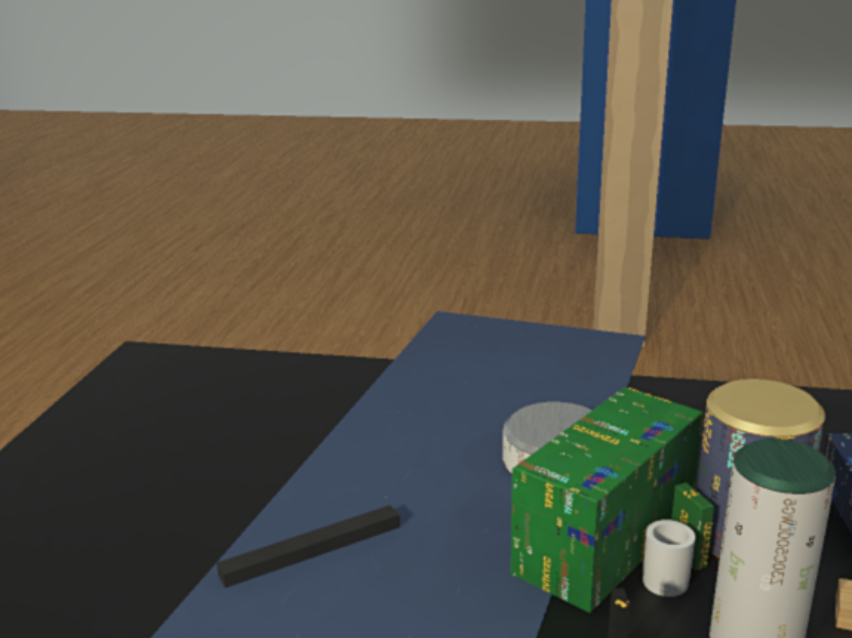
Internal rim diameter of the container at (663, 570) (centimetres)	2.3
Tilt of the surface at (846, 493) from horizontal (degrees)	90
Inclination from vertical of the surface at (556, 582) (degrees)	0
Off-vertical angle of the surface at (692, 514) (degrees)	0
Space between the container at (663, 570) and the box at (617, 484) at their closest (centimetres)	0.6
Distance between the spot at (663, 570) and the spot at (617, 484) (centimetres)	7.5
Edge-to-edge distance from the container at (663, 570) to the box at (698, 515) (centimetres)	0.9
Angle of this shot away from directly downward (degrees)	66
